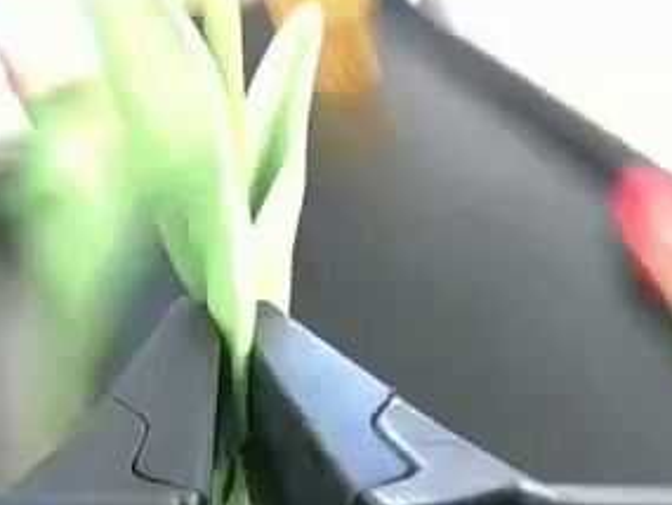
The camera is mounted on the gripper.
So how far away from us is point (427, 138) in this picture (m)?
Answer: 0.519 m
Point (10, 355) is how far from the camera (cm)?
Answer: 43.2 cm
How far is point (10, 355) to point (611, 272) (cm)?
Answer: 33.4 cm
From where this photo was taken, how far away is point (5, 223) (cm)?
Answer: 51.3 cm
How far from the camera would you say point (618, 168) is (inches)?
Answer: 18.3 in
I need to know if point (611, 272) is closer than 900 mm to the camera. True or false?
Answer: True
